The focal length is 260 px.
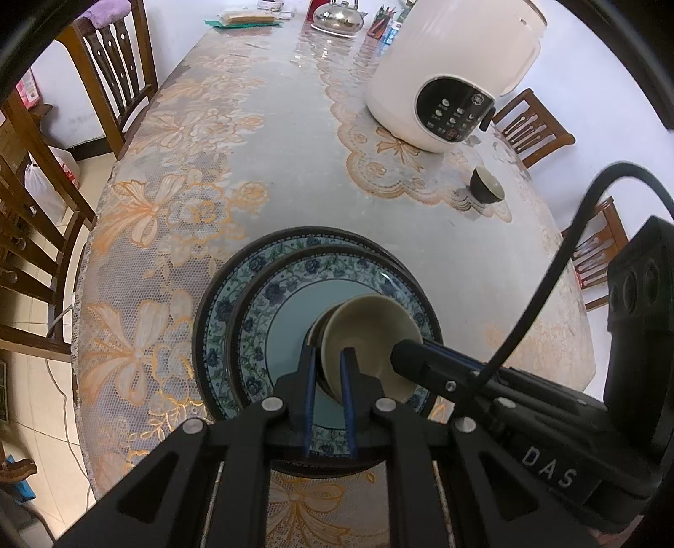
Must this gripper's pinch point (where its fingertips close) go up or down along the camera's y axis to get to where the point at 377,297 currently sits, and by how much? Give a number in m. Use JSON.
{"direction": "up", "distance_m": 0.029}

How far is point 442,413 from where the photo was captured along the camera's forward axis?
0.190 m

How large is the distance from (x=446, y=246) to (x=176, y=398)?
285mm

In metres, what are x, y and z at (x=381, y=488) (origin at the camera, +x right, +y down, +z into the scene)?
(0.042, 0.157, 0.154)

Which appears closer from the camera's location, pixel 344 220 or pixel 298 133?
pixel 344 220

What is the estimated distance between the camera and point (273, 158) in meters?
0.233

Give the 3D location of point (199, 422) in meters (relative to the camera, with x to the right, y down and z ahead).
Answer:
(-0.040, 0.042, 0.066)

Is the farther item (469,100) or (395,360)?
(469,100)

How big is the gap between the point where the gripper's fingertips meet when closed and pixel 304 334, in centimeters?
4.3

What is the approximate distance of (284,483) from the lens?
14.0cm

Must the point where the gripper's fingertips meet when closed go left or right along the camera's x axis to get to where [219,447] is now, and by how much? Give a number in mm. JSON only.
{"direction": "left", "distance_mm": 32}

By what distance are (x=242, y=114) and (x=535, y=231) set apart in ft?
1.694

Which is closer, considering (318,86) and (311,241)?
(311,241)

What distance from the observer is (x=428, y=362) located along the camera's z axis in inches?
4.27

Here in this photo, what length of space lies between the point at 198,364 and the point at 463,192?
1.205 feet

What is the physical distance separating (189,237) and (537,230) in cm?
54.9

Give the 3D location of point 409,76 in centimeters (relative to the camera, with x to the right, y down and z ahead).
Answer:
(9.7, -24.8, 21.7)

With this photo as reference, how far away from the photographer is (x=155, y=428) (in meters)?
0.129

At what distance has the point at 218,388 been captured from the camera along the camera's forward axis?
0.454 ft

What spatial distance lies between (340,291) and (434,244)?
0.433 ft

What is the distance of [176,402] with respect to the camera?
141mm

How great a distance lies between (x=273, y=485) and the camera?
0.452 ft

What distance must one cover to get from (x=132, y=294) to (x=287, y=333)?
0.408 feet

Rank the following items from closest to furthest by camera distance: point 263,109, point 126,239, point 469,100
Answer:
point 126,239
point 469,100
point 263,109

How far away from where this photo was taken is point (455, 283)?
9.54 inches

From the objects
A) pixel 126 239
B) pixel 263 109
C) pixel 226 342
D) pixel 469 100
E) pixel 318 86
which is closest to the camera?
pixel 226 342

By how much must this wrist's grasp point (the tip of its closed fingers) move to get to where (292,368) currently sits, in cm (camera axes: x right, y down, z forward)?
(-2.2, 1.7, 2.9)
